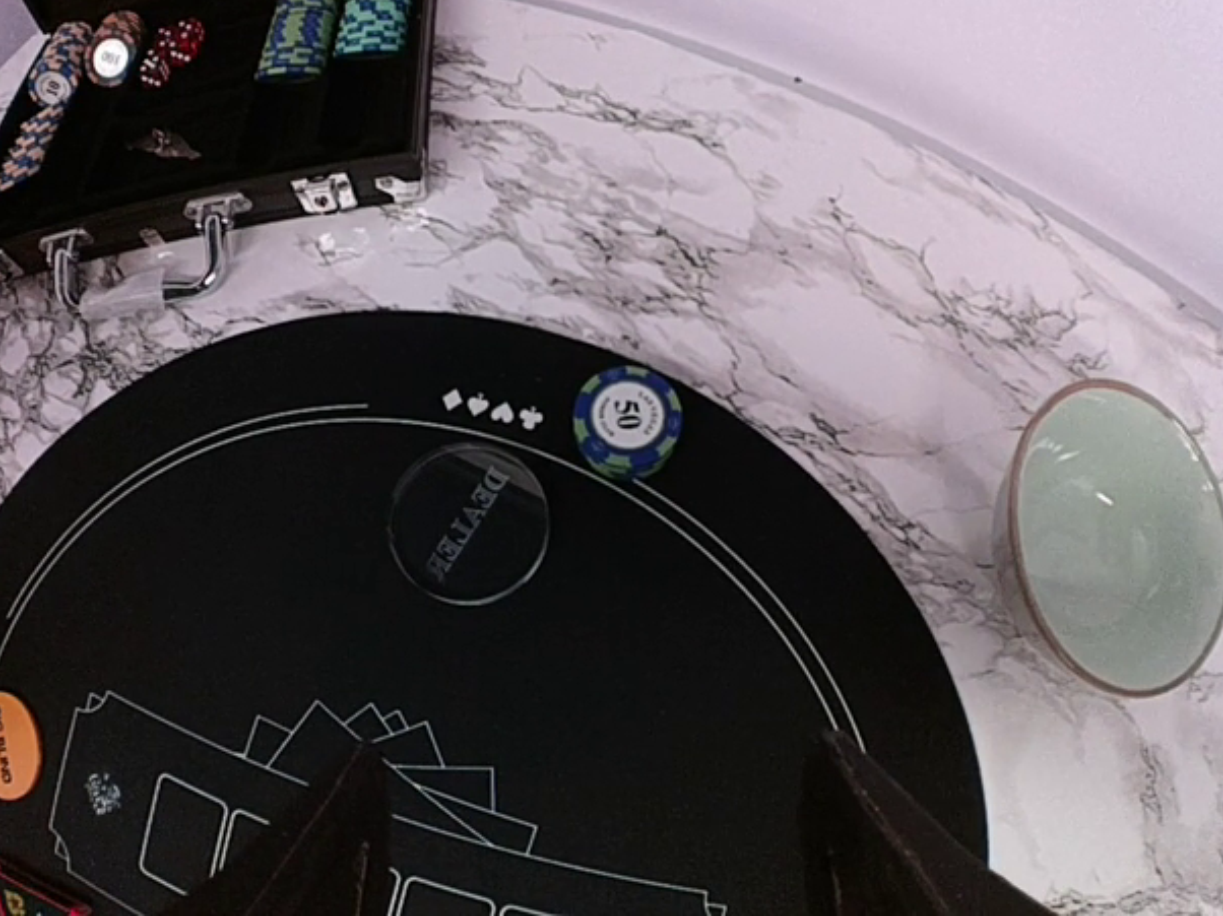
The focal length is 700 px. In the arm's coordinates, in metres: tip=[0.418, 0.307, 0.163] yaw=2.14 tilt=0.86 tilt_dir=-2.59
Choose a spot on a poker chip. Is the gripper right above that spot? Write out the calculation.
Poker chip: at (628, 419)
Going straight down, the gripper lands at: (584, 738)
Error right in the image ≈ 0.017 m
Error up in the image ≈ 0.114 m
Image right, in the arm's axes = (cos(yaw), sin(yaw)) = (cos(2.14), sin(2.14)) = (-0.539, 0.842)
Image up, in the arm's axes = (-sin(yaw), cos(yaw)) = (-0.842, -0.539)
Move = error right · image right + error up · image up = 0.017 · (-0.539, 0.842) + 0.114 · (-0.842, -0.539) = (-0.105, -0.047) m
Goal = tip + move = (0.418, 0.307) + (-0.105, -0.047) = (0.313, 0.260) m
Length of the move = √((-0.105)² + (-0.047)²) = 0.115 m
Lined up (within 0.02 m)? 0.115 ≥ 0.02, so no
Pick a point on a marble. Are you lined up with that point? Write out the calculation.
Marble: at (663, 206)
Going straight down, the gripper lands at: (584, 738)
Error right in the image ≈ 0.038 m
Error up in the image ≈ 0.232 m
Image right, in the arm's axes = (cos(yaw), sin(yaw)) = (cos(2.14), sin(2.14)) = (-0.539, 0.842)
Image up, in the arm's axes = (-sin(yaw), cos(yaw)) = (-0.842, -0.539)
Move = error right · image right + error up · image up = 0.038 · (-0.539, 0.842) + 0.232 · (-0.842, -0.539) = (-0.216, -0.093) m
Goal = tip + move = (0.418, 0.307) + (-0.216, -0.093) = (0.202, 0.214) m
Length of the move = √((-0.216)² + (-0.093)²) = 0.235 m
Lined up (within 0.02 m)? 0.235 ≥ 0.02, so no
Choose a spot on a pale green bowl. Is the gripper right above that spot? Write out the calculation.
Pale green bowl: at (1110, 510)
Going straight down, the gripper lands at: (584, 738)
Error right in the image ≈ 0.217 m
Error up in the image ≈ 0.069 m
Image right, in the arm's axes = (cos(yaw), sin(yaw)) = (cos(2.14), sin(2.14)) = (-0.539, 0.842)
Image up, in the arm's axes = (-sin(yaw), cos(yaw)) = (-0.842, -0.539)
Move = error right · image right + error up · image up = 0.217 · (-0.539, 0.842) + 0.069 · (-0.842, -0.539) = (-0.175, 0.146) m
Goal = tip + move = (0.418, 0.307) + (-0.175, 0.146) = (0.243, 0.453) m
Length of the move = √((-0.175)² + 0.146²) = 0.228 m
Lined up (within 0.02 m)? 0.228 ≥ 0.02, so no
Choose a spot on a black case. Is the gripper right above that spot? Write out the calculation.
Black case: at (275, 143)
Going straight down, the gripper lands at: (584, 738)
Error right in the image ≈ -0.152 m
Error up in the image ≈ 0.259 m
Image right, in the arm's axes = (cos(yaw), sin(yaw)) = (cos(2.14), sin(2.14)) = (-0.539, 0.842)
Image up, in the arm's axes = (-sin(yaw), cos(yaw)) = (-0.842, -0.539)
Move = error right · image right + error up · image up = -0.152 · (-0.539, 0.842) + 0.259 · (-0.842, -0.539) = (-0.136, -0.268) m
Goal = tip + move = (0.418, 0.307) + (-0.136, -0.268) = (0.282, 0.039) m
Length of the move = √((-0.136)² + (-0.268)²) = 0.301 m
Lined up (within 0.02 m)? 0.301 ≥ 0.02, so no
